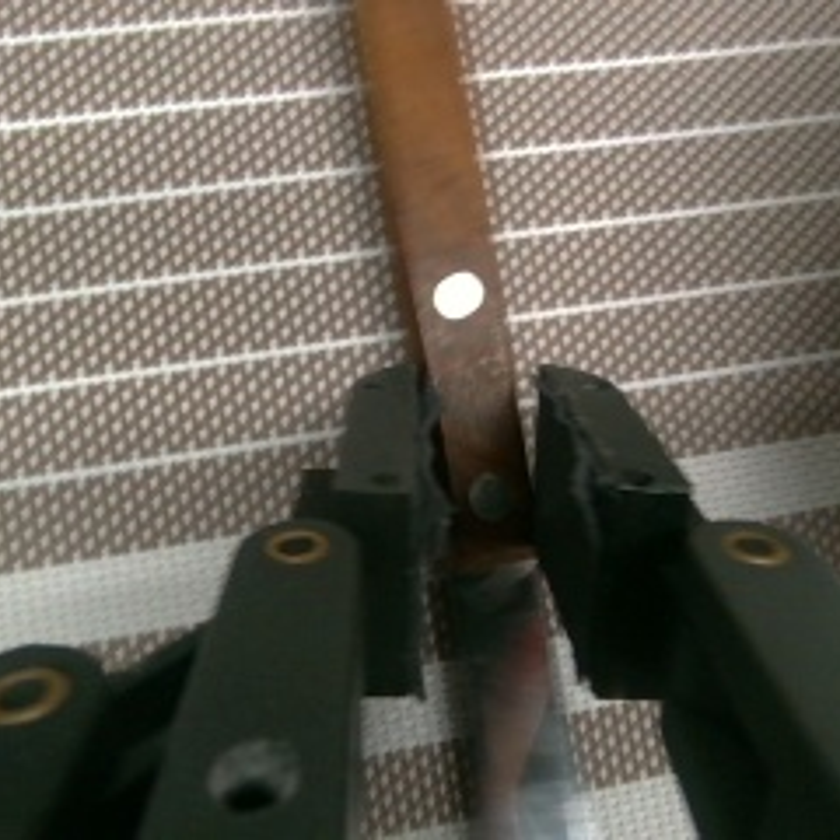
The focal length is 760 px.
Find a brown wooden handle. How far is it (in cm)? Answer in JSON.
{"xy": [467, 337], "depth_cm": 9.7}
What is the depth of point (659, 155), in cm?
12.0
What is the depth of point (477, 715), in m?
0.098
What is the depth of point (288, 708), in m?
0.051
